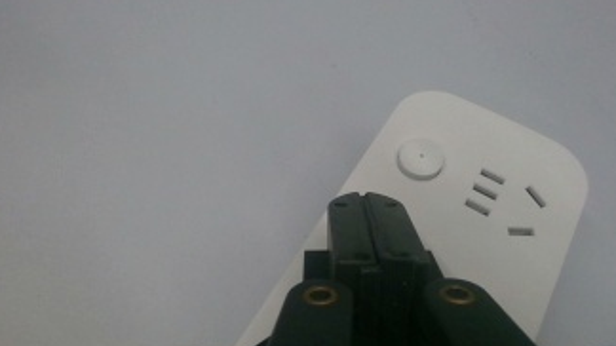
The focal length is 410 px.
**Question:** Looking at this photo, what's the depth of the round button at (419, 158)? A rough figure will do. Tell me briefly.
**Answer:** 13 cm or so.

